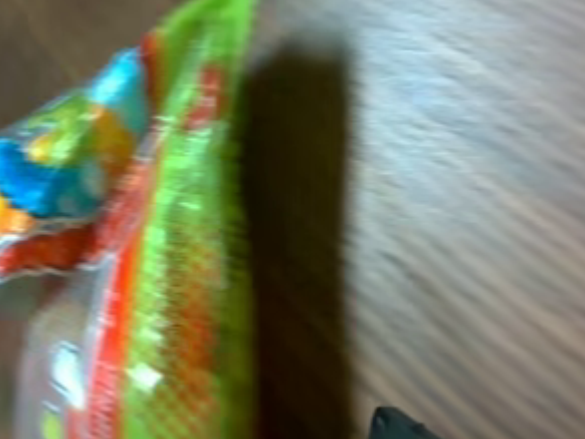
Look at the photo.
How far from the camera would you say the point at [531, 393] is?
approximately 10 centimeters
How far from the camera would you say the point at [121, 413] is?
approximately 10 centimeters
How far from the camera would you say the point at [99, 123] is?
approximately 12 centimeters
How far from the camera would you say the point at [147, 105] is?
approximately 12 centimeters
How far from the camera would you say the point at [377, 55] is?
approximately 13 centimeters
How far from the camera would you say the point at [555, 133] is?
approximately 11 centimeters
